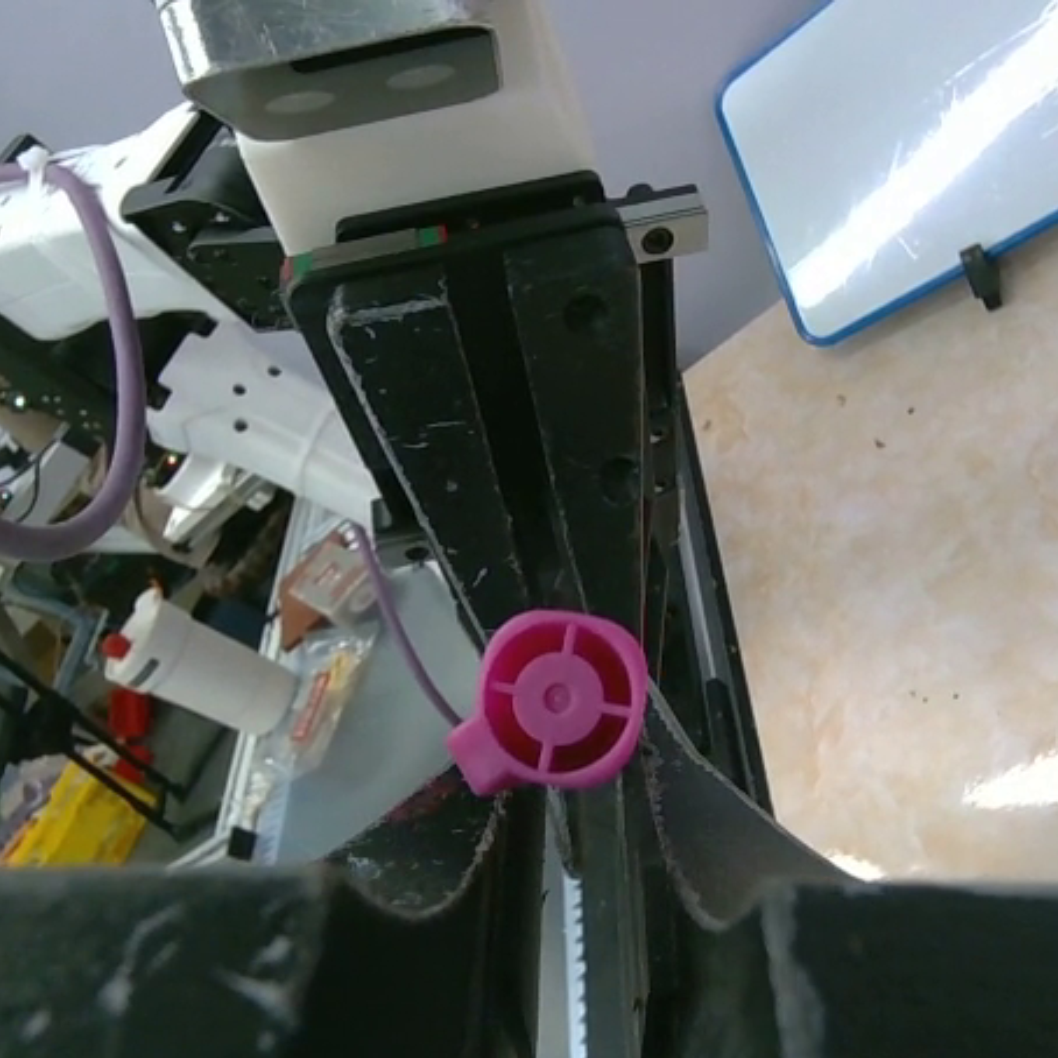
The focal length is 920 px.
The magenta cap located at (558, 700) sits 91 mm from the camera.
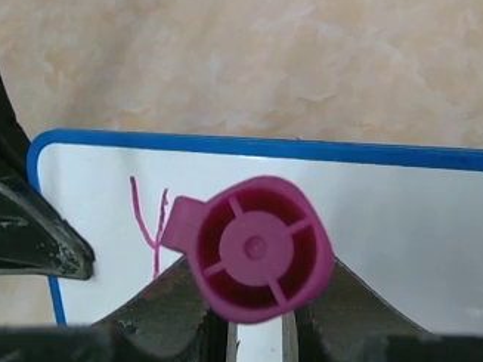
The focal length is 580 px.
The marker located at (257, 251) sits 75 mm from the camera.
